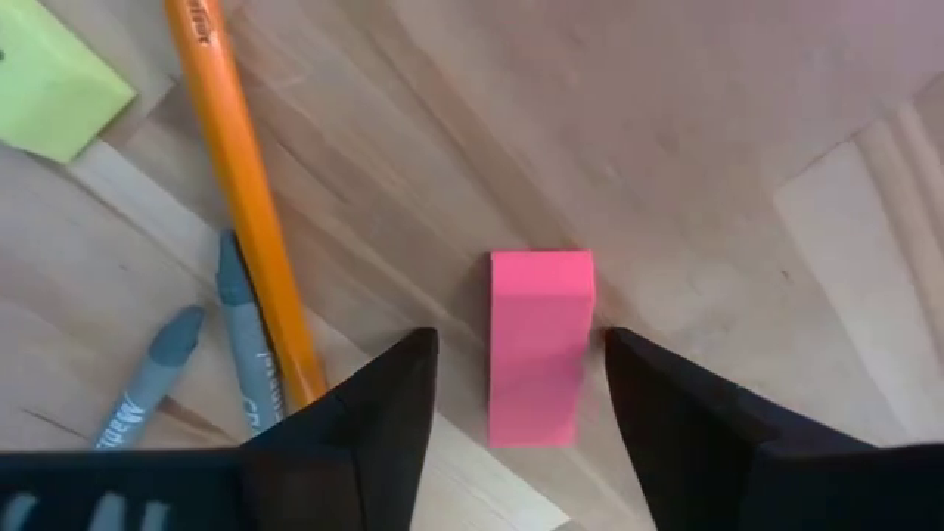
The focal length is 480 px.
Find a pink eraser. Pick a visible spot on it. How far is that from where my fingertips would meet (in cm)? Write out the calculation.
Where the fingertips would meet: pixel (526, 348), depth ≈ 10.9 cm
Pink eraser: pixel (540, 368), depth ≈ 10.6 cm
Forward = object depth - fingertip depth = 10.6 - 10.9 = -0.3 cm
Right of the fingertips ≈ 0.3 cm
Down from the fingertips ≈ 0.4 cm
Straight-line distance = sqrt(forward^2 + right^2 + down^2) = sqrt((-0.3)^2 + 0.3^2 + 0.4^2) = 0.6 cm
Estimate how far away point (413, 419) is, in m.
0.084
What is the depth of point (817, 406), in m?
0.123
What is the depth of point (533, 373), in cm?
10.7
